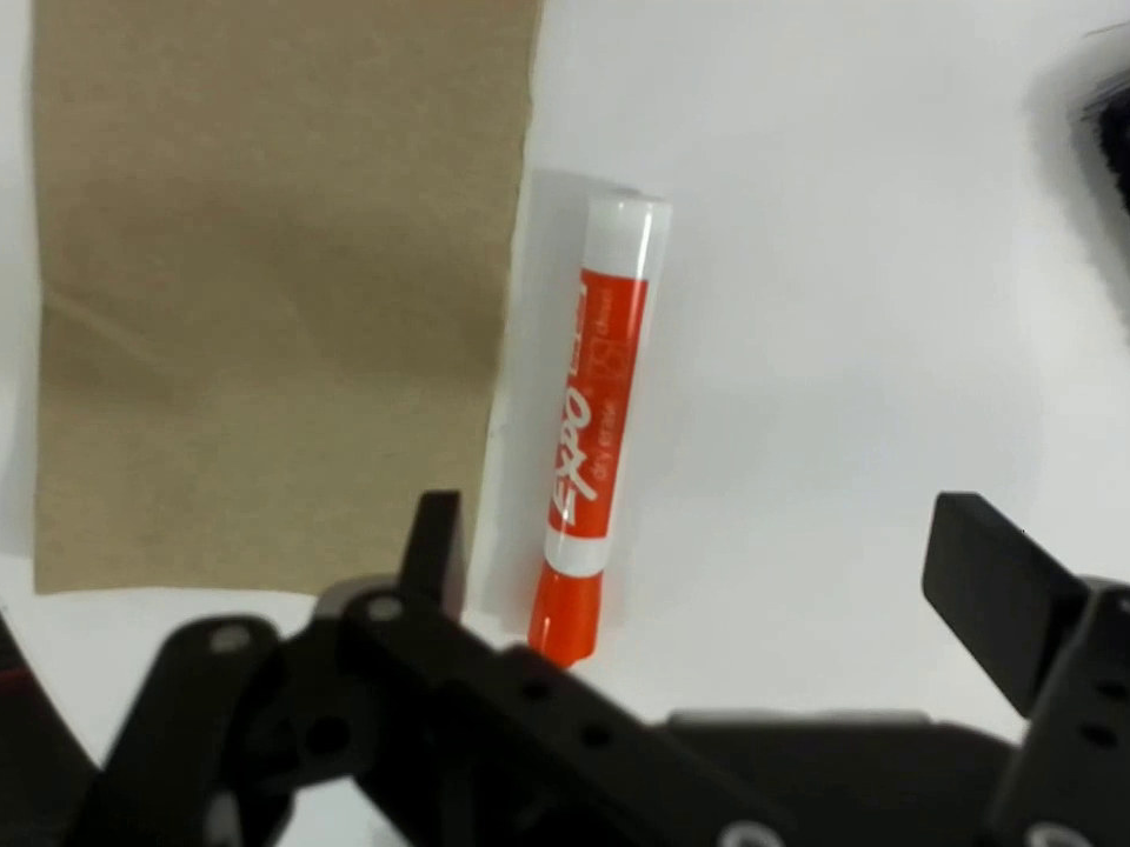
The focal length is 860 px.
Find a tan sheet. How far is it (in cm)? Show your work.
Location: (279, 137)
Endpoints: (45, 296), (504, 296)
Span in the image = 504 - 45 = 459 px
True span: about 10.6 cm
Depth = focal length * true span / span in the image = 860 * 10.6 / 459 = 19.9 cm
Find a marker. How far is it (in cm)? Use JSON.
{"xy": [630, 219], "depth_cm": 18.7}
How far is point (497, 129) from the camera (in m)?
0.193
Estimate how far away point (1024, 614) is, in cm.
12.9
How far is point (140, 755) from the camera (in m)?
0.088
